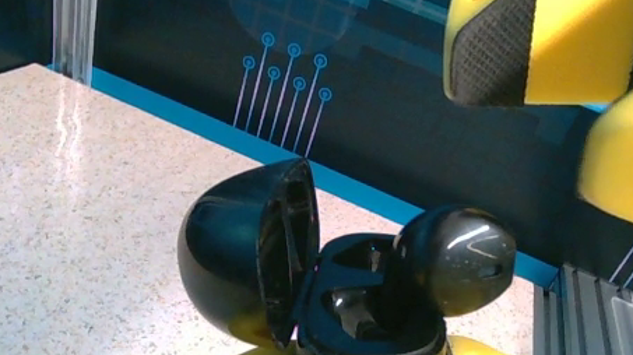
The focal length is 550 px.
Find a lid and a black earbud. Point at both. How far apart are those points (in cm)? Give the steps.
Lid: pixel (250, 236), depth ≈ 7.1 cm
Black earbud: pixel (452, 262), depth ≈ 7.1 cm
Offset in the image plane ≈ 2.6 cm
Depth offset = 7.1 − 7.1 = 0.0 cm
Total distance = √(offset in the image plane² + depth offset²) = √(2.6² + 0.0²) = 2.6 cm
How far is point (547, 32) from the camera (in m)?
0.107
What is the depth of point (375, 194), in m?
0.721
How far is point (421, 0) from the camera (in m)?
0.618
